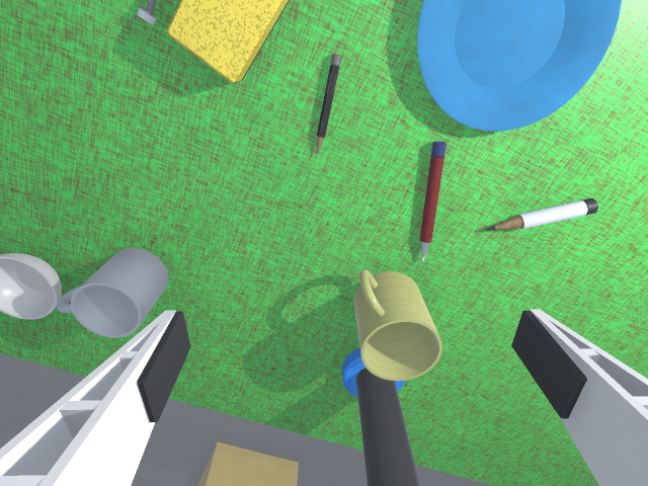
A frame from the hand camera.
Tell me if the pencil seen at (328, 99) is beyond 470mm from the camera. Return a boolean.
False
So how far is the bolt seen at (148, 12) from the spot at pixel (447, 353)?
525mm.
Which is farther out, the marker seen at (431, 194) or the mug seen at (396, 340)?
The mug.
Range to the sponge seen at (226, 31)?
295mm.
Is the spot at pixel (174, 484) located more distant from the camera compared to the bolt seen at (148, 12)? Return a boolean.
True
